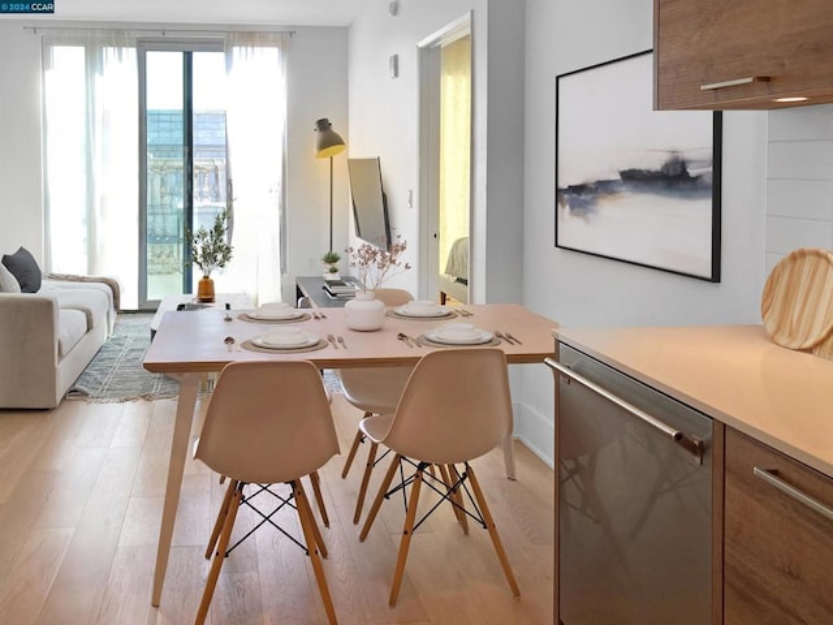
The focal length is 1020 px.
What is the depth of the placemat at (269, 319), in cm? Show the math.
Edge pixels: (238, 316), (308, 318)
Actual size ≈ 26.1 cm
Size in pixels = √((308 − 238)² + (318 − 316)²) = 70 px
Distance = focal length × actual size ÷ size in pixels = 1020 × 26.1 ÷ 70 = 380.3 cm
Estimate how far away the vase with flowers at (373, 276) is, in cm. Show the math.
Edge pixels: (370, 243), (370, 331)
Actual size ≈ 30.4 cm
Size in pixels = 331 − 243 = 88 px
Distance = focal length × actual size ÷ size in pixels = 1020 × 30.4 ÷ 88 = 352.4 cm
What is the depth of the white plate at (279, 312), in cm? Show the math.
Edge pixels: (246, 315), (304, 312)
Actual size ≈ 21.5 cm
Size in pixels = √((304 − 246)² + (315 − 312)²) = 58 px
Distance = focal length × actual size ÷ size in pixels = 1020 × 21.5 ÷ 58 = 378.1 cm
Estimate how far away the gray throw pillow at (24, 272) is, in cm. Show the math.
Edge pixels: (11, 253), (37, 292)
Actual size ≈ 30.8 cm
Size in pixels = √((37 − 11)² + (292 − 253)²) = 47 px
Distance = focal length × actual size ÷ size in pixels = 1020 × 30.8 ÷ 47 = 668.4 cm
